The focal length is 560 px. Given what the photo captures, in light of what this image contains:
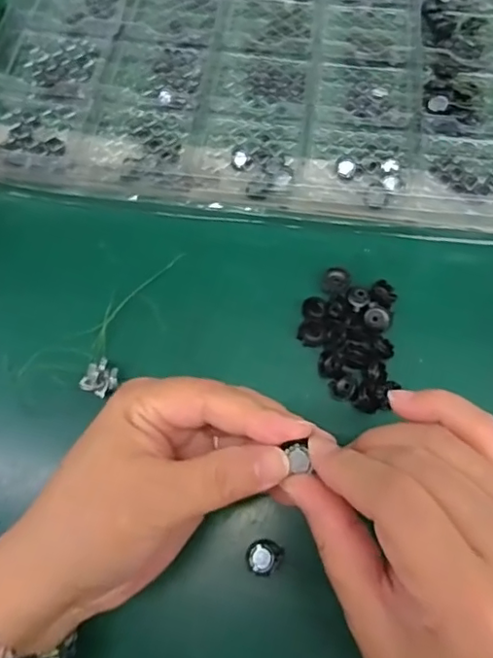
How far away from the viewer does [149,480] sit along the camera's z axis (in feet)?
0.709

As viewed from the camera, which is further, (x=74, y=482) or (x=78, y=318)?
(x=78, y=318)

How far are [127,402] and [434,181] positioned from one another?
226mm

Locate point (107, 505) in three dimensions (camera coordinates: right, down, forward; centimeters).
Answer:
(-4.9, 6.1, 21.6)

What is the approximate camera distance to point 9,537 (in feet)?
0.778

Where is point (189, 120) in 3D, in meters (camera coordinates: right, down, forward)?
(-0.038, -0.141, 0.360)

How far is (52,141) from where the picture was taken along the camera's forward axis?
0.361 m

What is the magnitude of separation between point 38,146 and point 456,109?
0.897 ft

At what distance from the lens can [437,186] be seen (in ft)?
1.091

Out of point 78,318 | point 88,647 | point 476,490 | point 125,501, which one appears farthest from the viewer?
point 78,318

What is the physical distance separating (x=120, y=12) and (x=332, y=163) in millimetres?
203

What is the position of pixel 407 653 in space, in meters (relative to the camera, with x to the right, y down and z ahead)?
(0.052, 0.100, 0.187)

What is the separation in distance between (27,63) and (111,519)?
0.320 meters

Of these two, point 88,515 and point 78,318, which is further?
point 78,318

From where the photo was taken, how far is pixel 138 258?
34.7 centimetres

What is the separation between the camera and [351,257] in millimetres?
343

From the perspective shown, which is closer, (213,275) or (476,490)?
(476,490)

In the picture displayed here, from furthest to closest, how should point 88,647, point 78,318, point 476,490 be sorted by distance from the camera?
point 78,318 > point 88,647 > point 476,490

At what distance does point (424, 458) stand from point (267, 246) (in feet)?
0.609

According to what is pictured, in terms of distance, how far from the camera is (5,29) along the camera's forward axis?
1.237ft

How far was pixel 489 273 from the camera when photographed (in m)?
0.337

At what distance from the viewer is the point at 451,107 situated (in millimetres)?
341

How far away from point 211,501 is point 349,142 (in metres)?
0.241
